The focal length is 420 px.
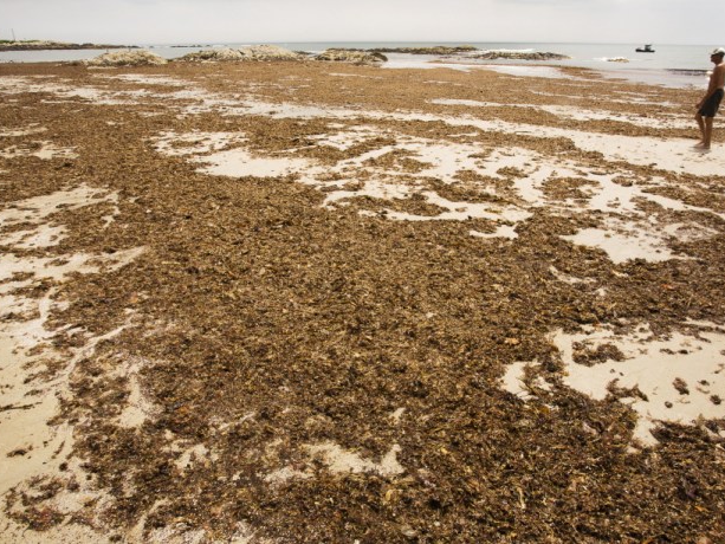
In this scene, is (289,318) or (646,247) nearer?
(289,318)

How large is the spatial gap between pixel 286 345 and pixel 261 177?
16.9 ft

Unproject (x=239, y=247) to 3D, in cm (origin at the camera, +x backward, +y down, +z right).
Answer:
(-546, -31, -154)

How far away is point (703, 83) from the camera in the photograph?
28152 millimetres

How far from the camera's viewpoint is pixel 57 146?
10.6m

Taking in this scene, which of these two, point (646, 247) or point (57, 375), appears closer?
point (57, 375)

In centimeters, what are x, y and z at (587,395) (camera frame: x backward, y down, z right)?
(-312, 94, 172)

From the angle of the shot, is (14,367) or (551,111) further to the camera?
(551,111)

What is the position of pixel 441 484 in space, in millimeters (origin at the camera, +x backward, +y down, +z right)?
(-2504, 1266, 477)

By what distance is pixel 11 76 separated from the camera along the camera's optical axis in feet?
99.8

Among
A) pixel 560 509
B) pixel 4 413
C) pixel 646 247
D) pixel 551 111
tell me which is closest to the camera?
pixel 560 509

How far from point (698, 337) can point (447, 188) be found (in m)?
4.51

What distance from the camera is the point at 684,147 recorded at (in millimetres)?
9890

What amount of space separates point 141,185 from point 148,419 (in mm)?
5854

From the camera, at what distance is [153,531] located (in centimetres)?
237

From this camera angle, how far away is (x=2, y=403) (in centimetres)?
326

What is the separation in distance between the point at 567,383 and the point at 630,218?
4101 mm

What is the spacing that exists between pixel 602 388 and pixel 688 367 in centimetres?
86

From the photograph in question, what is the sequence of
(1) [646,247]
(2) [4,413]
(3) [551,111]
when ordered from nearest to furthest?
(2) [4,413] → (1) [646,247] → (3) [551,111]

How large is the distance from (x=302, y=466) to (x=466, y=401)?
1.23 metres

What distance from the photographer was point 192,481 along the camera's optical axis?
261 cm

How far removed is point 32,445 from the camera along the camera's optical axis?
9.58ft

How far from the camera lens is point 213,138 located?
1118 cm
